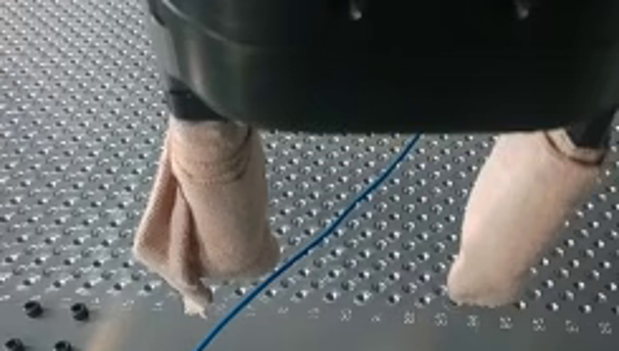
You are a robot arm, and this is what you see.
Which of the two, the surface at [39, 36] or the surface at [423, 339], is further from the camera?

The surface at [39, 36]

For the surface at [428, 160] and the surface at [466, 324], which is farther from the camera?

The surface at [428, 160]

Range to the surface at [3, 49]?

Approximately 752mm

